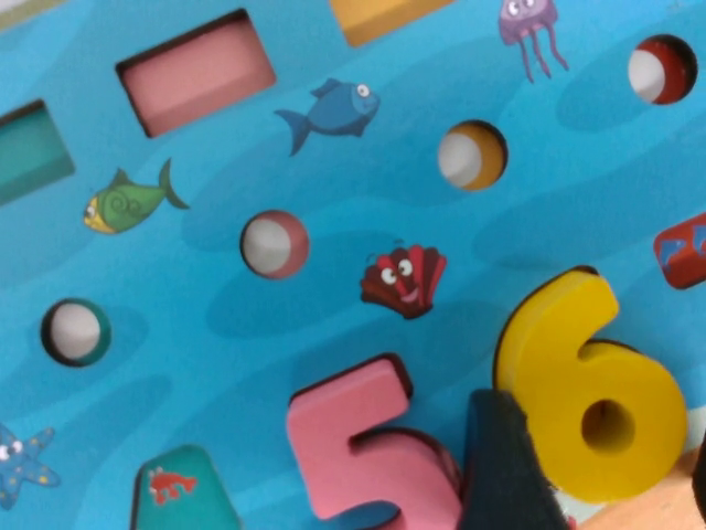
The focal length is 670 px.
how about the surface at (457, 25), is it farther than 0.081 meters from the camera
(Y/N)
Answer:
Y.
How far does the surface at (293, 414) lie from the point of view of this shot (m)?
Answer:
The camera is 0.115 meters from the surface at (293, 414).
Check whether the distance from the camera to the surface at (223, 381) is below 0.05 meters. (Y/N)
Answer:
N.
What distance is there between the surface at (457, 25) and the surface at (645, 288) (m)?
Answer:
About 0.058 meters.
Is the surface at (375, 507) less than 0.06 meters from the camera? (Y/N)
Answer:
N.
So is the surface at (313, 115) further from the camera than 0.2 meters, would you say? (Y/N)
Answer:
N.
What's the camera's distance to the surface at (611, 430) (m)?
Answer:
Somewhere near 0.124 meters.
